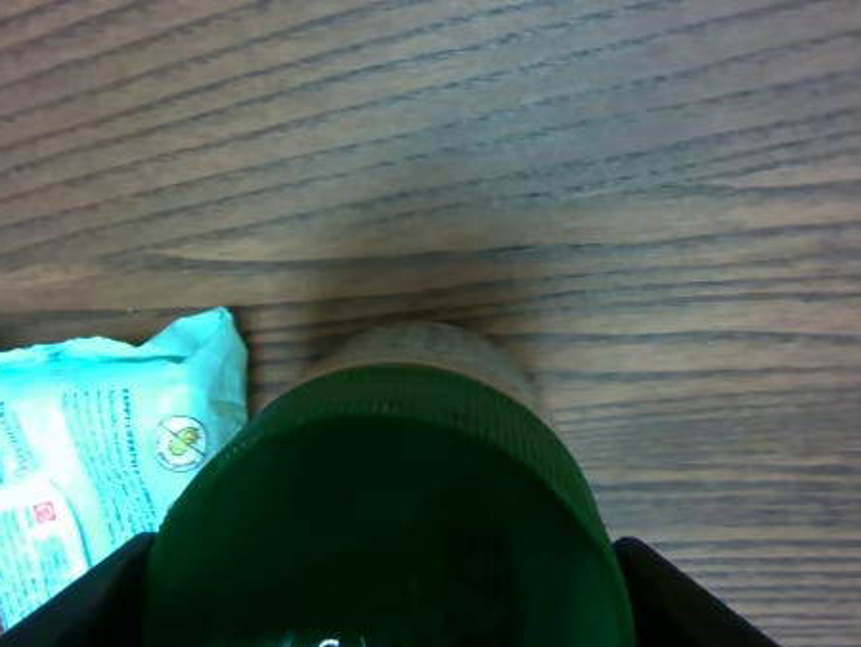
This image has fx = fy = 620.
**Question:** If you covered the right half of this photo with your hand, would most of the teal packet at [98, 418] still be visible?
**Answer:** yes

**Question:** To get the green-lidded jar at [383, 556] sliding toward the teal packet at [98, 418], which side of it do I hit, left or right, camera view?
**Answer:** right

